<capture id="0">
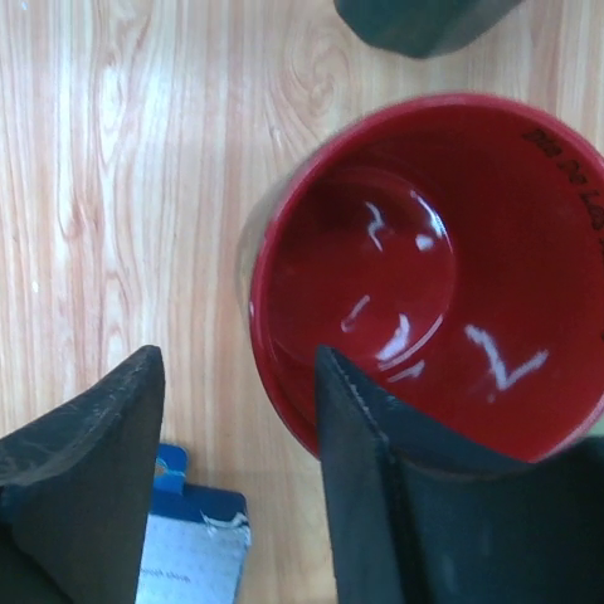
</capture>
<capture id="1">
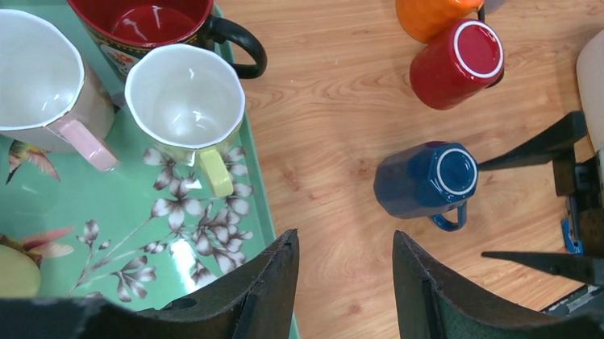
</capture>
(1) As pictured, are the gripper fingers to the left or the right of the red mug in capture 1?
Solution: left
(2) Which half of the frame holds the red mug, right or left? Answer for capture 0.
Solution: right
